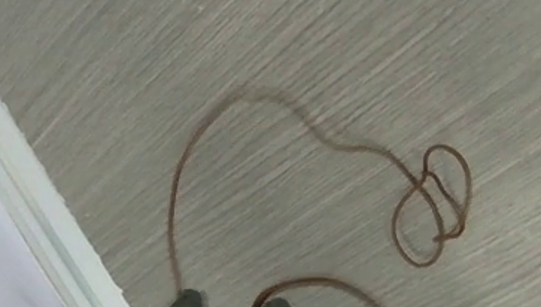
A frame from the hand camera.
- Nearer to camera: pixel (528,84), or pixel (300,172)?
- That's pixel (528,84).
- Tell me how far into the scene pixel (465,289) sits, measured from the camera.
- That's 11.3 inches.
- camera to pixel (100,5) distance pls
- I'd estimate 13.9 inches.
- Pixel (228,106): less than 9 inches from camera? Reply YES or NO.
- NO.
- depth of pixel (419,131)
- It's 11.3 inches away.
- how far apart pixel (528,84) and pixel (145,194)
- It's about 7.9 inches.
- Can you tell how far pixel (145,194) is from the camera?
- About 14.0 inches from the camera.
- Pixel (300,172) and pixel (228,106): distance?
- 1.9 inches
